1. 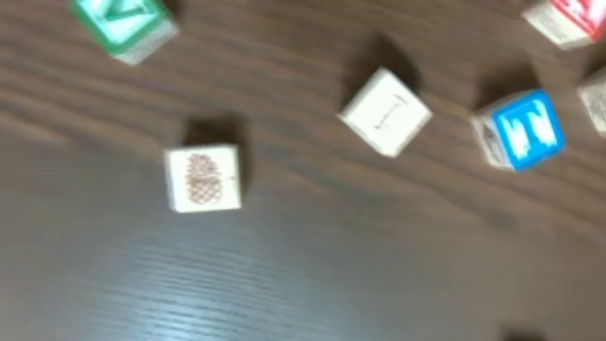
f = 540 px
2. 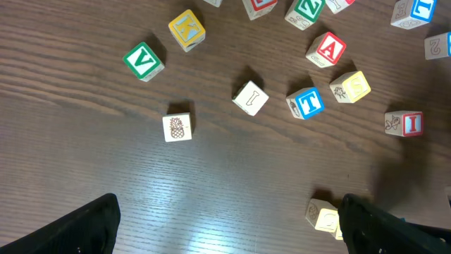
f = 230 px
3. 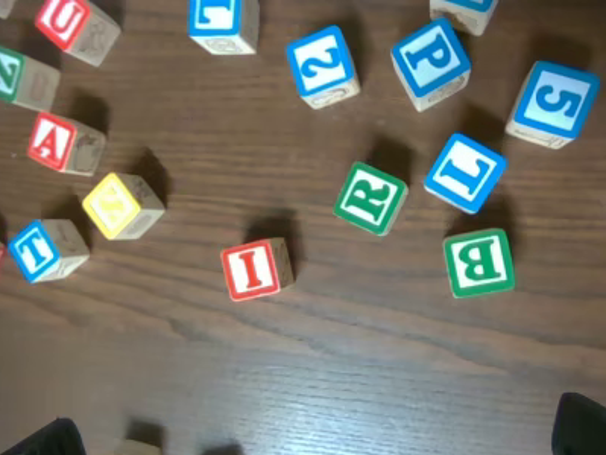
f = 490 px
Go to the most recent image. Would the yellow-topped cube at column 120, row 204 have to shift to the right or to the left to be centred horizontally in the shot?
right

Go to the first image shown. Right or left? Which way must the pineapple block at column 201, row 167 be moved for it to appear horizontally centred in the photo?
right

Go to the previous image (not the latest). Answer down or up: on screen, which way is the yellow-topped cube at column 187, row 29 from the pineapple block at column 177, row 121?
up

